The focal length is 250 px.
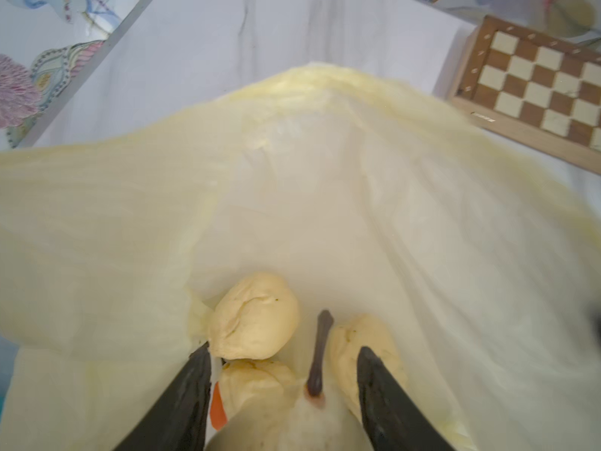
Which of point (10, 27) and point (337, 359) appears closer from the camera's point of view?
point (337, 359)

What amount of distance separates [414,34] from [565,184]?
256mm

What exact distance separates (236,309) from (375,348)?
0.119m

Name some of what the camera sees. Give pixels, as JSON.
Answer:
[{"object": "cream pear", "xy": [280, 422]}]

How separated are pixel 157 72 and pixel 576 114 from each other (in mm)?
515

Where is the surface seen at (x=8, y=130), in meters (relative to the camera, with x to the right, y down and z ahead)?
(-0.400, -0.121, 0.320)

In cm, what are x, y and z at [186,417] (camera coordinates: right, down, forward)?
(-3.2, 5.1, 7.1)

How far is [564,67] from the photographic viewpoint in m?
0.310

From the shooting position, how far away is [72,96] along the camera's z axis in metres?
0.328

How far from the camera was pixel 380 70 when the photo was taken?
34.2 centimetres

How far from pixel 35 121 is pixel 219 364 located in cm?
42.0

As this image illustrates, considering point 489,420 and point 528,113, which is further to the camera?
point 528,113

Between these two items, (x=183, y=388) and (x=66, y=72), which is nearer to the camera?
(x=183, y=388)

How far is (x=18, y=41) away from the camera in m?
0.294

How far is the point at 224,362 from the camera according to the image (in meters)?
0.226

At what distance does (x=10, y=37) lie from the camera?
0.943 ft

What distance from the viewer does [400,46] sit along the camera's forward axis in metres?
0.350

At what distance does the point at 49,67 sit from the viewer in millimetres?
331
